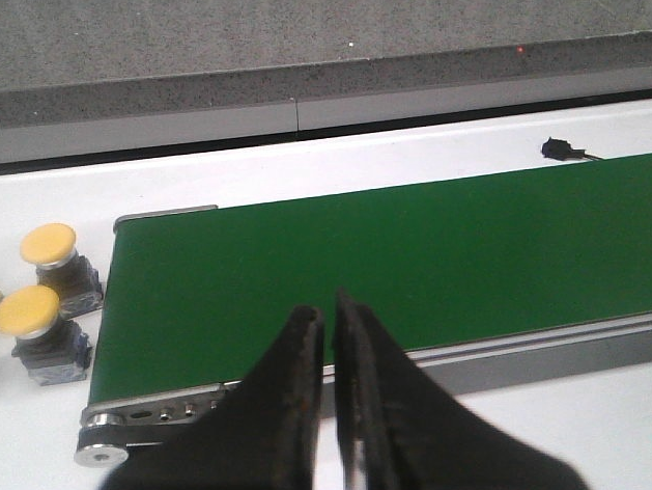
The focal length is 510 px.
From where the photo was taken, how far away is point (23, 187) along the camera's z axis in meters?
0.53

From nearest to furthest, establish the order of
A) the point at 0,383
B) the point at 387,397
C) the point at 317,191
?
the point at 387,397 < the point at 0,383 < the point at 317,191

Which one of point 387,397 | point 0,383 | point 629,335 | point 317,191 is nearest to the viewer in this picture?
point 387,397

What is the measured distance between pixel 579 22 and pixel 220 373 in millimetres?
533

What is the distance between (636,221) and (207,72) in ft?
1.30

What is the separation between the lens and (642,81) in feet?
1.99

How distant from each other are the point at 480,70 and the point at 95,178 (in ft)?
1.39

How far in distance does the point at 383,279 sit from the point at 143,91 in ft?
1.03

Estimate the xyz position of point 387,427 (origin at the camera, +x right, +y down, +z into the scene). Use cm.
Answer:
(0.8, 2.5, 7.1)

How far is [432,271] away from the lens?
0.36 metres

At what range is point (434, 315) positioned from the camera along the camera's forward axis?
0.34 m

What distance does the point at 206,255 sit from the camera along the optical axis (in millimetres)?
372

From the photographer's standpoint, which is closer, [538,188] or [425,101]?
[538,188]

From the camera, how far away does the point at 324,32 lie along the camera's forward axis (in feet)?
1.79

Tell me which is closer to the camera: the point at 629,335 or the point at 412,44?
the point at 629,335

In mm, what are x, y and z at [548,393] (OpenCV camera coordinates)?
(159, 106, 370)

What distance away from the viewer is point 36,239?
38.0cm

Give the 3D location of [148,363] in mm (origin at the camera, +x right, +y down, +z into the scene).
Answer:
(-108, 72, 316)

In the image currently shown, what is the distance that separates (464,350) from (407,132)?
0.32m

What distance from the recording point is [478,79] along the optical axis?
551 millimetres

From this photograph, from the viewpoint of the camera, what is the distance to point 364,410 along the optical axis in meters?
0.08

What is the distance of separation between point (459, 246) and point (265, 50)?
0.974ft

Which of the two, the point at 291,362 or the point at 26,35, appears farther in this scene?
the point at 26,35
